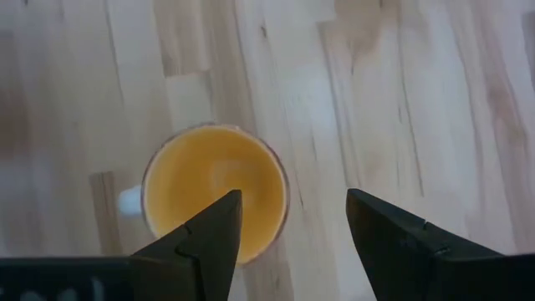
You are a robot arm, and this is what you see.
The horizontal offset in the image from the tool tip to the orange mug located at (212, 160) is 0.04 meters left.
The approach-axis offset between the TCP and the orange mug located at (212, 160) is 0.05 meters.
